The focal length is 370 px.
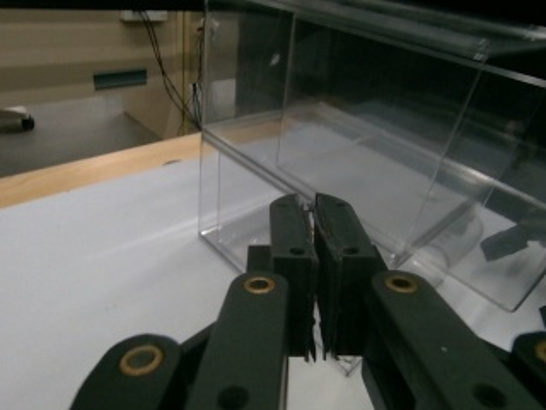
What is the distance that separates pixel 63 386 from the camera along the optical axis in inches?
9.04

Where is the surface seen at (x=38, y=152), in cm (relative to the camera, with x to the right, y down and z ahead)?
(-105.6, -23.4, 164.1)

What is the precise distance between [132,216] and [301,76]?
0.242m

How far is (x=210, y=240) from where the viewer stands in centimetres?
35.9

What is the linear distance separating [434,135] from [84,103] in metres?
2.374

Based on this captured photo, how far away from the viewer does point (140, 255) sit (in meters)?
0.332

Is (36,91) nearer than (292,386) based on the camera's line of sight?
No

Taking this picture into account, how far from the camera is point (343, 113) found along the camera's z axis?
0.209 m

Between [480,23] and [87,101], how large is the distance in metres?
2.360

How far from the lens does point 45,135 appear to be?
5.834 ft

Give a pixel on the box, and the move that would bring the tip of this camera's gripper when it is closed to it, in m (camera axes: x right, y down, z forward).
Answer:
[383, 146], offset (0.051, -0.039, 0.087)

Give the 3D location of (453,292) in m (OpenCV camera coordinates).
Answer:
(0.169, 0.082, 0.348)

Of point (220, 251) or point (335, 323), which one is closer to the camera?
point (335, 323)

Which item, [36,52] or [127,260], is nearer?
[127,260]

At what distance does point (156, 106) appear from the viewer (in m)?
1.802

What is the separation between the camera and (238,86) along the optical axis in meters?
0.258

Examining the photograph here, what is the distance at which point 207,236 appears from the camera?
0.361 metres

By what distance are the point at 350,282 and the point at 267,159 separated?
7.55 inches
